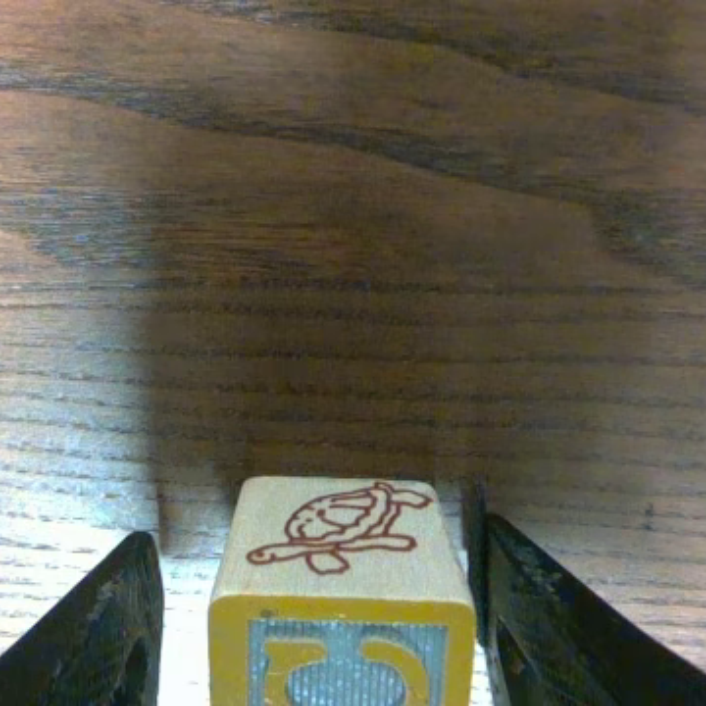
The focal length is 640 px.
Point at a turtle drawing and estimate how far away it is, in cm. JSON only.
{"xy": [340, 522], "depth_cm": 8.5}
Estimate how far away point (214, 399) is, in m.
0.097
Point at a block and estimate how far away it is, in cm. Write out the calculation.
Pixel: (340, 610)
Opposite edges: (214, 591), (467, 591)
Size in pixels = 467 - 214 = 253 px
True size: about 2.9 cm
Depth = focal length * true size / size in pixels = 640 * 2.9 / 253 = 7.3 cm
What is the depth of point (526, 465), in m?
0.097
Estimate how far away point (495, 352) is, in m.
0.093
